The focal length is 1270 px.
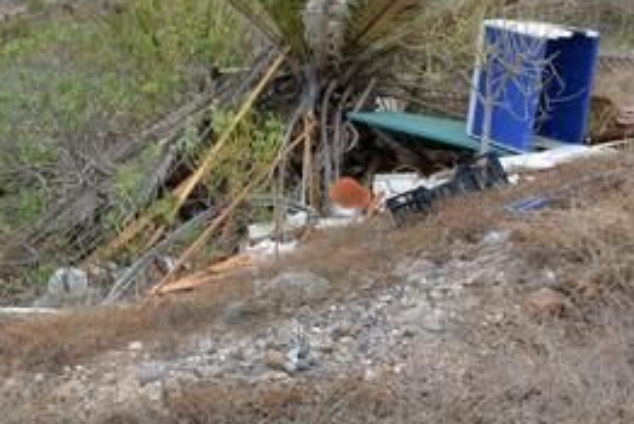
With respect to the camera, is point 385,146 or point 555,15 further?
point 555,15

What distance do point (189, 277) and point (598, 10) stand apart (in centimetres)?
621

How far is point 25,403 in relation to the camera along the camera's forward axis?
14.0 ft

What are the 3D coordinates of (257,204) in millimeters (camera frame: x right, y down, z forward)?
(-337, -41, 7172)

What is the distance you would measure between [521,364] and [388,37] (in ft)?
12.4

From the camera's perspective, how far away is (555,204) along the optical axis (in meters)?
5.79

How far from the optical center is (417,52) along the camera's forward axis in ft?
27.1

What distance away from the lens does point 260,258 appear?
6183mm

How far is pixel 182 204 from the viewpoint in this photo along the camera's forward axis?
7236mm

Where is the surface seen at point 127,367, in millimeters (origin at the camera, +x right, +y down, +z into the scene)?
(-704, 576, 4655)

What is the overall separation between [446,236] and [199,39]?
4.01m

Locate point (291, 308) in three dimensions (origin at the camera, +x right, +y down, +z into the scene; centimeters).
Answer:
(-10, 38, 503)

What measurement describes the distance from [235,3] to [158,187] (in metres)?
1.30

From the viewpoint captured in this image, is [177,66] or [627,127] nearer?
[627,127]

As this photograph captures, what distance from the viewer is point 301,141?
7.58 meters

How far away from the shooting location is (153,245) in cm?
687

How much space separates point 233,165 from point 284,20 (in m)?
1.04

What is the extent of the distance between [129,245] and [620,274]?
2960mm

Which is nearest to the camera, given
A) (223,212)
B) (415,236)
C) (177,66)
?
(415,236)

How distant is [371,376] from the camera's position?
14.6 feet

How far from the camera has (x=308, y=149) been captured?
753cm

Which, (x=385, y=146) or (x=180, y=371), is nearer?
(x=180, y=371)

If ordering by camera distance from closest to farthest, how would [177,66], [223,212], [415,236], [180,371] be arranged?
[180,371]
[415,236]
[223,212]
[177,66]
